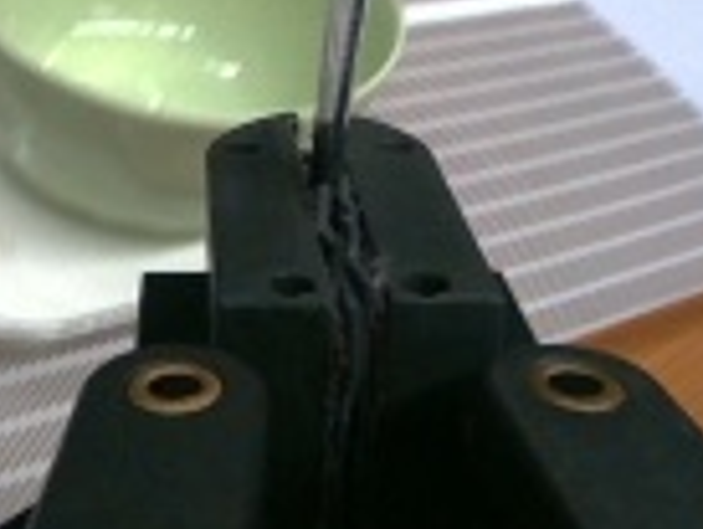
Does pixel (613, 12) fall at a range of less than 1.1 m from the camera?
yes
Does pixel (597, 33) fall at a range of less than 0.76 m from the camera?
yes
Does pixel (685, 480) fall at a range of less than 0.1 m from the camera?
yes
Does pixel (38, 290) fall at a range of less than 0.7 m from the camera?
yes
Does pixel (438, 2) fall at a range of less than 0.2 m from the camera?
no
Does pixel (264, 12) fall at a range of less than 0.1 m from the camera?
no
